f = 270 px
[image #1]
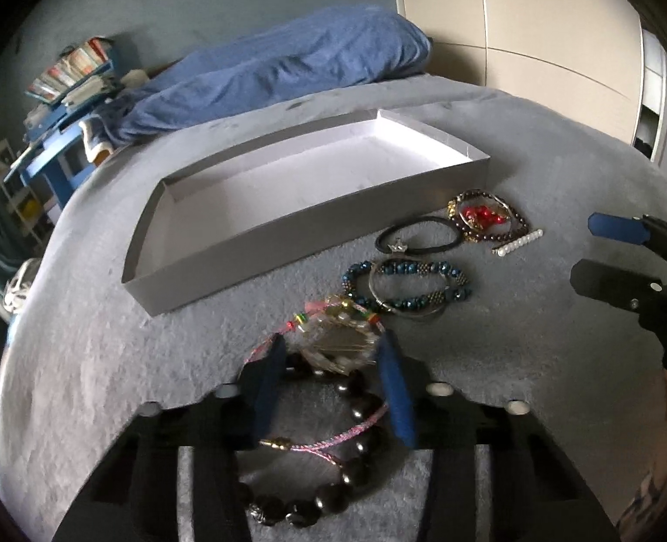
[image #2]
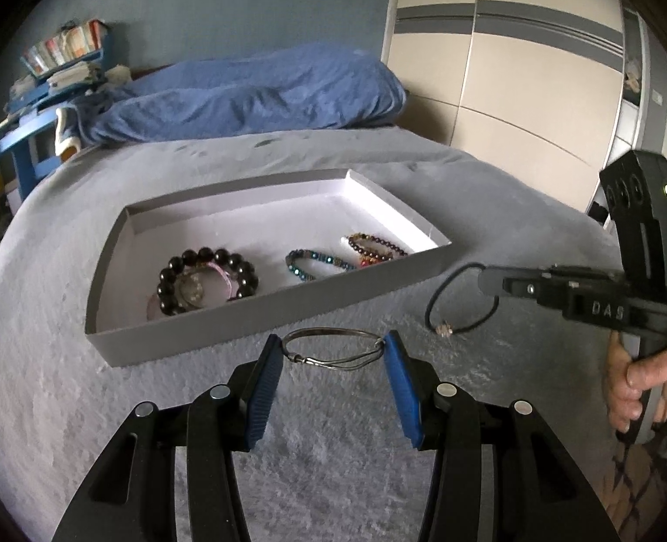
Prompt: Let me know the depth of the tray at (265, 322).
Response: 6.6 inches

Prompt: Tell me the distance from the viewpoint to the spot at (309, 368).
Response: 6.1 inches

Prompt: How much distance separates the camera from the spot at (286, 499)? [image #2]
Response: 3.6 inches

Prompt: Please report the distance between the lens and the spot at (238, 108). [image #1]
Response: 29.9 inches

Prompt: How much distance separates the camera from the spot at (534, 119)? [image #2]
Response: 33.1 inches

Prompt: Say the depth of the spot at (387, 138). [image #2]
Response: 31.7 inches

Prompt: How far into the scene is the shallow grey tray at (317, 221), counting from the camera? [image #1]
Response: 6.3 inches

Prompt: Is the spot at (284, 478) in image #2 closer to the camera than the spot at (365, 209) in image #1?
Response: yes

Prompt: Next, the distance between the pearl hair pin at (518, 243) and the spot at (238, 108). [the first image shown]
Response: 36.6 inches

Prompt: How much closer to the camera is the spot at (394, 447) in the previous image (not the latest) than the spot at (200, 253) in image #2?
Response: 4.6 inches

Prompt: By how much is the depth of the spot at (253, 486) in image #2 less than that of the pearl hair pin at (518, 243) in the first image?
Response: 2.5 inches

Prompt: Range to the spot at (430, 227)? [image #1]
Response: 7.2 inches

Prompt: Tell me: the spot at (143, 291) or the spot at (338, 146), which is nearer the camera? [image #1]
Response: the spot at (143, 291)

